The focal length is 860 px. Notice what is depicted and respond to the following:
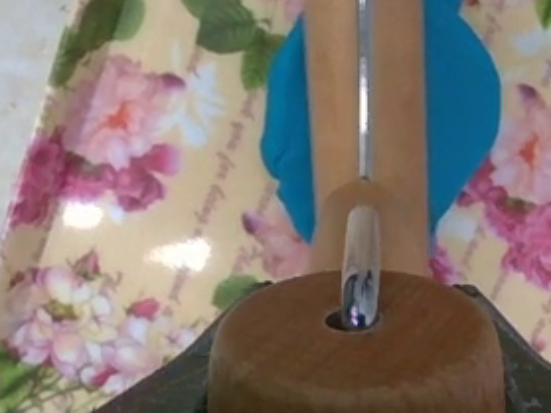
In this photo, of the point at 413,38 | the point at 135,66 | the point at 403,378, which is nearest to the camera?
the point at 403,378

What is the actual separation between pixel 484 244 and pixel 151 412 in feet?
0.636

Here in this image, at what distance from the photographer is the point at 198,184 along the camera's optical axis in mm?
262

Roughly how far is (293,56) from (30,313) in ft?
0.367

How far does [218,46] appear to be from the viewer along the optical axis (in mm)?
252

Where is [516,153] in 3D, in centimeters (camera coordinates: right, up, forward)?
(7.6, 1.7, 26.2)

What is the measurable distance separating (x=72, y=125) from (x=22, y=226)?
0.033m

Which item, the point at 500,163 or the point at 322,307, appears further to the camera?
the point at 500,163

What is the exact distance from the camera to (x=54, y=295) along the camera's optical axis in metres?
0.271

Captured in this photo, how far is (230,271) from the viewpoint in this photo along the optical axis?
269 millimetres

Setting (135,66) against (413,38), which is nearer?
(413,38)

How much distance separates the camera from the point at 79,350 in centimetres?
27.6

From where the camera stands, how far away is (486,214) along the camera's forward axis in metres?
0.267

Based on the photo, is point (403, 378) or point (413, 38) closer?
point (403, 378)

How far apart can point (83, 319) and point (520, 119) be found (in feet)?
0.487

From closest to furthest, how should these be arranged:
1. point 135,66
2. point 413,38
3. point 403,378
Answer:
point 403,378 → point 413,38 → point 135,66

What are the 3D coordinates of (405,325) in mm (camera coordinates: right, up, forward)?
(16, -14, 102)

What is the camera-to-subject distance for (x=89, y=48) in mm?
245

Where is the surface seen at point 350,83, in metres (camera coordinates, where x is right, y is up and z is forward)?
(0.019, 0.029, 0.205)

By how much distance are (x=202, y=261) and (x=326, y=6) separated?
96 mm

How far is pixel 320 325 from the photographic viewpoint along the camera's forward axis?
104 millimetres

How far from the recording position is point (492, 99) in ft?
0.830
